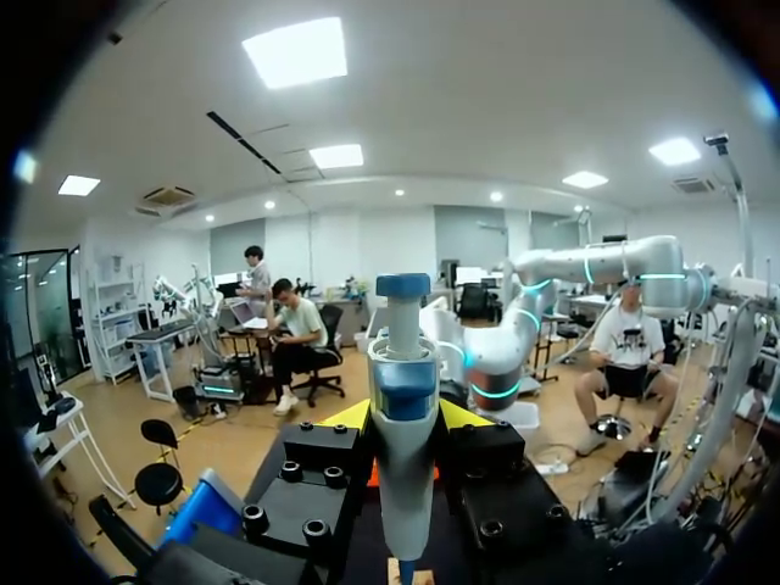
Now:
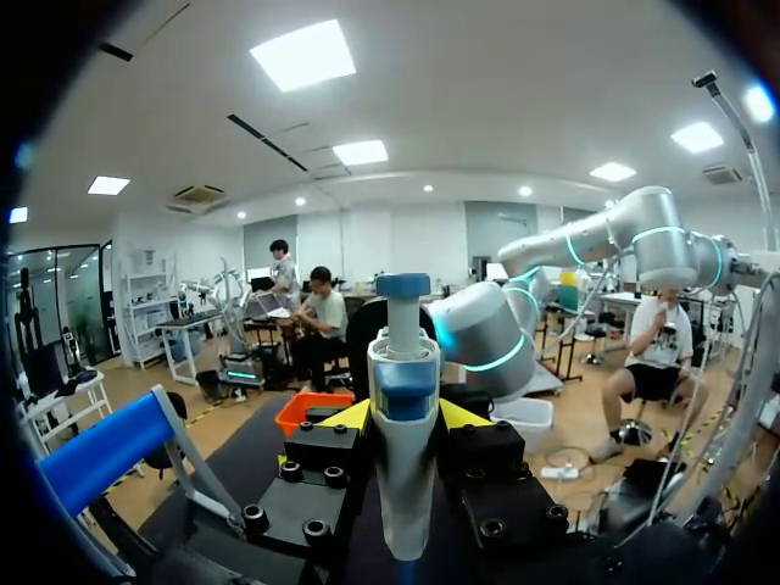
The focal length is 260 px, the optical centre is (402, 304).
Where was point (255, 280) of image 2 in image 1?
[222, 287]
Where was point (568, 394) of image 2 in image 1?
[546, 394]
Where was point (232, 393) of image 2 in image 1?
[211, 409]
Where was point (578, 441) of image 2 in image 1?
[562, 438]
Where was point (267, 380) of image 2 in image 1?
[246, 394]
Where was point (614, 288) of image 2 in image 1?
[583, 290]
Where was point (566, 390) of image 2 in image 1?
[544, 390]
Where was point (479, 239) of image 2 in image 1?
[447, 243]
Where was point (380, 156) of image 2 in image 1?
[356, 160]
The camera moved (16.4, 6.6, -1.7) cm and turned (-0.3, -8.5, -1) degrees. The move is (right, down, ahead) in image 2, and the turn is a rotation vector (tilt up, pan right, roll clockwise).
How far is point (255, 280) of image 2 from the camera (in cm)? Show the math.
Match in image 1: (222, 287)
Lens distortion: too large to triangulate
Estimated depth ≈ 529.0 cm
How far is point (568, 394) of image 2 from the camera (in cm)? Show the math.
Match in image 1: (546, 394)
Lens distortion: too large to triangulate
Estimated depth ≈ 197.0 cm
